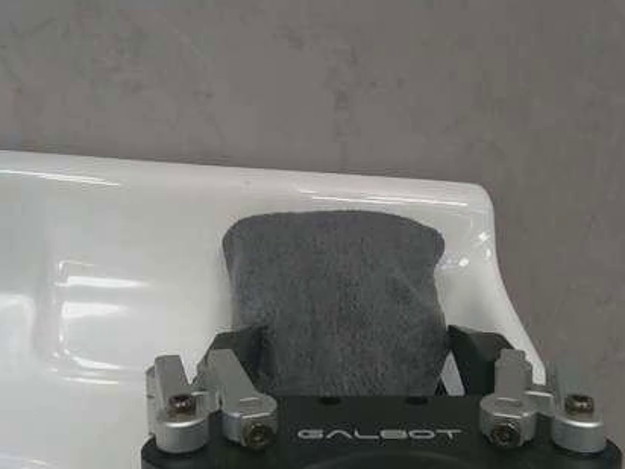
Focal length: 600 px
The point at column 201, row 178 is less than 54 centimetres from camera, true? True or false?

true

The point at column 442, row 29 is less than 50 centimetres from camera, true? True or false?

true

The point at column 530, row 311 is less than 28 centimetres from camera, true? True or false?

false

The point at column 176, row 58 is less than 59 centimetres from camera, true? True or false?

true

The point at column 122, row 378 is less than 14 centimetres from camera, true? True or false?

false

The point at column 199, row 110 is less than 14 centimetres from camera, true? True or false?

false

